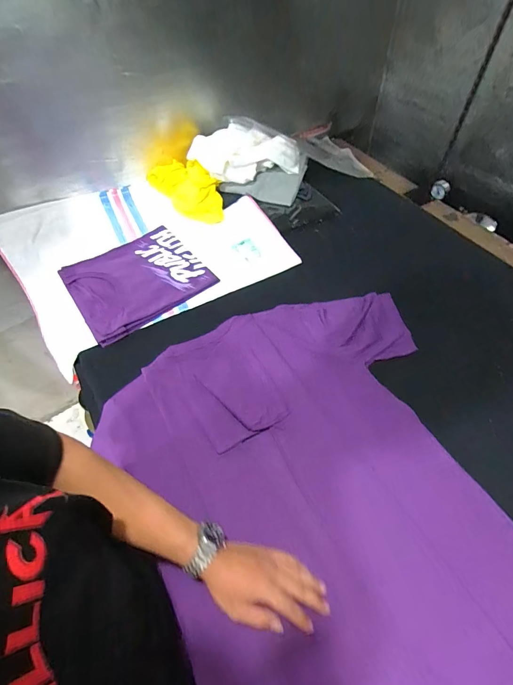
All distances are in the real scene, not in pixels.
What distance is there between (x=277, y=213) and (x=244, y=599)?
2.959ft

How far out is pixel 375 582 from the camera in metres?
0.507

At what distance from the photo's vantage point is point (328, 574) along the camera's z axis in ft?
1.719

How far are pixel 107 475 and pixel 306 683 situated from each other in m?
0.389

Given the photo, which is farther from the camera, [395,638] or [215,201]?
[215,201]

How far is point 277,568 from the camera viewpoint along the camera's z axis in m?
0.461

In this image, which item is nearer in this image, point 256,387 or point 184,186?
point 256,387

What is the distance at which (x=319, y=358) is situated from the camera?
0.705m

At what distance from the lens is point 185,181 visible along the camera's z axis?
1048 millimetres

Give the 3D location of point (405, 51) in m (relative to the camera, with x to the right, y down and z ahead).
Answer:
(0.535, -1.045, 1.194)

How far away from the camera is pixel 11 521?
218mm

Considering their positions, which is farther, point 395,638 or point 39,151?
point 39,151

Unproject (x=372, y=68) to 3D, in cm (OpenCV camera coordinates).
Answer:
(42.1, -99.1, 120.3)

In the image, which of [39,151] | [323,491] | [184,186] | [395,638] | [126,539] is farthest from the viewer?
[184,186]

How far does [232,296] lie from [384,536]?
591mm

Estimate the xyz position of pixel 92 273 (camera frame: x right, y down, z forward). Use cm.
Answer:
(-41.3, -17.3, 84.0)

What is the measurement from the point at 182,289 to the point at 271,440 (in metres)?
0.435

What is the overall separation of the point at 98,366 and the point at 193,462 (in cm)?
33.0

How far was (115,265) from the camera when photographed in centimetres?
87.7

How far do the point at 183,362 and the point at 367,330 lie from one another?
0.411 meters

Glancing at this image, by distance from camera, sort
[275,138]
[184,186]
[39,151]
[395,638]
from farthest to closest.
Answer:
[184,186] > [275,138] > [39,151] > [395,638]

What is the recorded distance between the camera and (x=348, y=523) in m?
0.557

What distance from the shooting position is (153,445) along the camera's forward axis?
2.098ft
